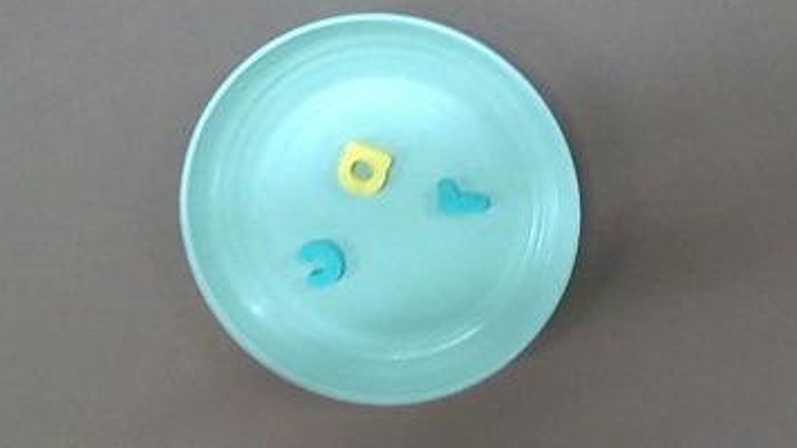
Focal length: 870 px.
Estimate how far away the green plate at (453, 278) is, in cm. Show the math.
Physical size ≈ 19.6 cm
Edges: (182, 209), (578, 209)
Apparent size = 578 − 182 = 396 px
Depth = focal length × physical size / apparent size = 870 × 19.6 / 396 = 43.1 cm
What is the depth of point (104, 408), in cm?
48.8
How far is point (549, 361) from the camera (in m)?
0.478
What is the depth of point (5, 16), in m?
0.426
